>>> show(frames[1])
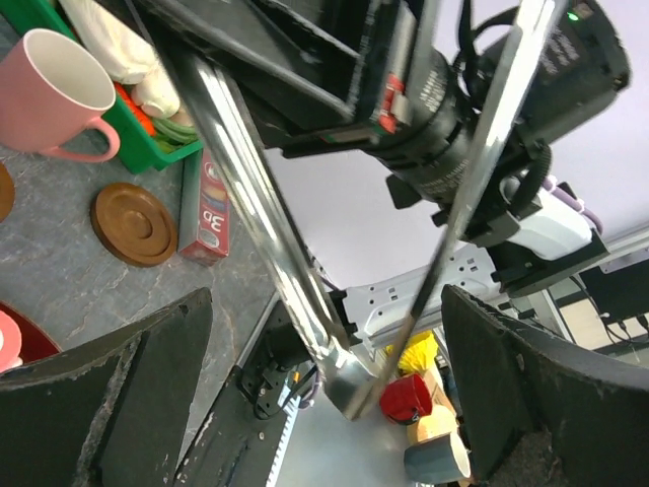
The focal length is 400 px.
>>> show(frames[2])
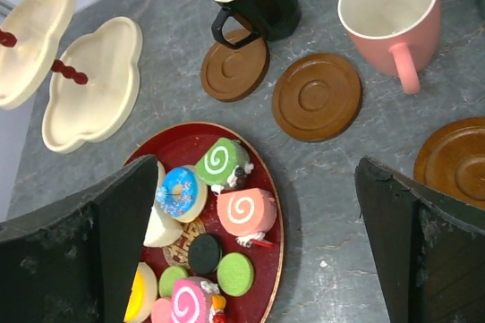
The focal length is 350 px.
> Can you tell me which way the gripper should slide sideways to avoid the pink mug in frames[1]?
right
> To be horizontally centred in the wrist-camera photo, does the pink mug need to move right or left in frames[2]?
left
